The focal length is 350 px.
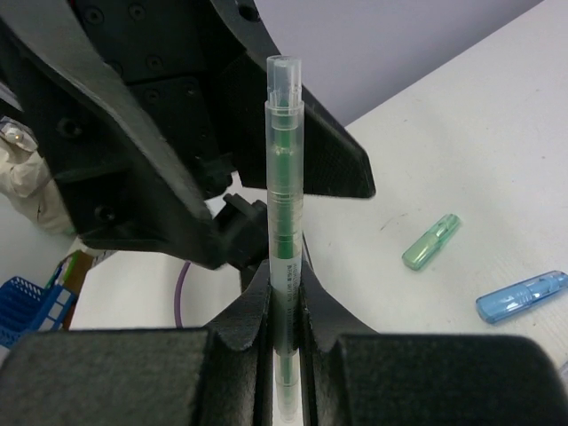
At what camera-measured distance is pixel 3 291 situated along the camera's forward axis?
1.91 metres

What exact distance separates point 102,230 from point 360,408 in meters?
0.11

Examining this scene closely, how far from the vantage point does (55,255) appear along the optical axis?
93.93 inches

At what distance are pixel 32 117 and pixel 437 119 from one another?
1.811ft

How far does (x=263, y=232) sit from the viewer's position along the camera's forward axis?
1.475 feet

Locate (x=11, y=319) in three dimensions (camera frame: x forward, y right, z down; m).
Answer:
(1.859, -1.510, 0.546)

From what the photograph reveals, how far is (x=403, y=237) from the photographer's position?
458 millimetres

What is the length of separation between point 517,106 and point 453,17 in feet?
0.78

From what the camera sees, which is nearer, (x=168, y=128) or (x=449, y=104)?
(x=168, y=128)

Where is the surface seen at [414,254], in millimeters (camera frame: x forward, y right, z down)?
(421, 150, 43)

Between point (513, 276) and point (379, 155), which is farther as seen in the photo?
point (379, 155)

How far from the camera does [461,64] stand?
0.59 m

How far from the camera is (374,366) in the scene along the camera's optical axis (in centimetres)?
3.2

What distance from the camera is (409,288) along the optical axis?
0.41 meters

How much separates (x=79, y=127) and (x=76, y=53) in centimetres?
2.4

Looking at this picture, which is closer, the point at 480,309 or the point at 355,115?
the point at 480,309

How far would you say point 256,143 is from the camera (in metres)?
0.14

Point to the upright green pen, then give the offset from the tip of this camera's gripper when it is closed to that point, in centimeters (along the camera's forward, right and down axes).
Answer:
(284, 177), offset (-6.3, 0.0, -2.8)
